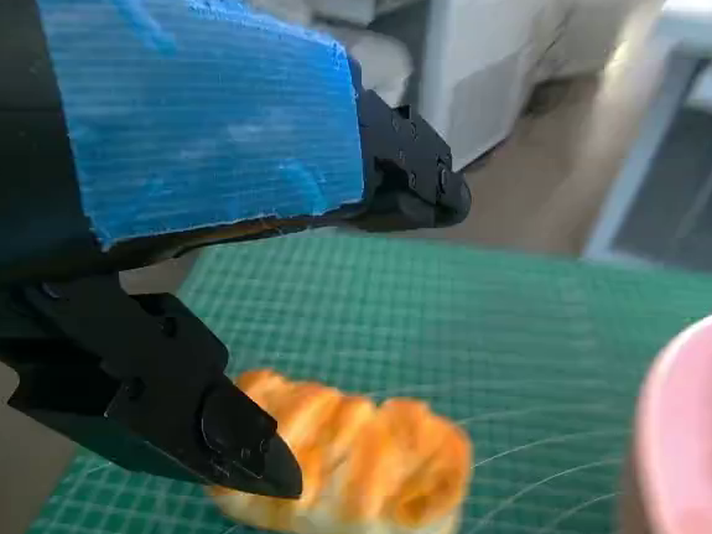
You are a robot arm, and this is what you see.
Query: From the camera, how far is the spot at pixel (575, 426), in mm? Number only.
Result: 264
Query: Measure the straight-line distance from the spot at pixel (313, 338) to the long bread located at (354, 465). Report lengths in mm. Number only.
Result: 123
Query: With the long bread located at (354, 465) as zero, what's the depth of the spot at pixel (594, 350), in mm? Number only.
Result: 114
